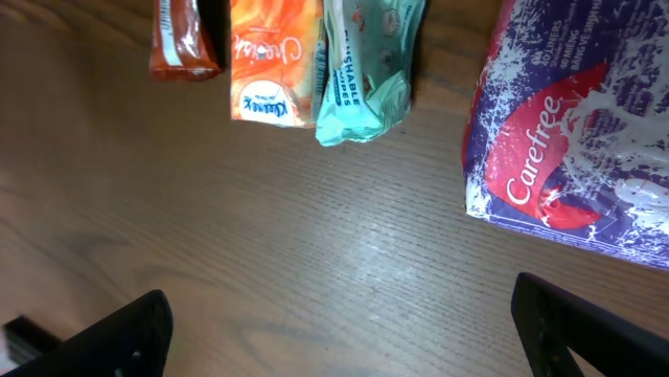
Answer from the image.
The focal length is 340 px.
Operator: How far would the fingers have to move in a straight line to touch the purple pack? Roughly is fine.
Robot: approximately 4 inches
Operator: Which gripper-frame move puts the fingers right at the packet at (370, 25)? Roughly is fine.
Robot: right by 1 inch, up by 3 inches and forward by 4 inches
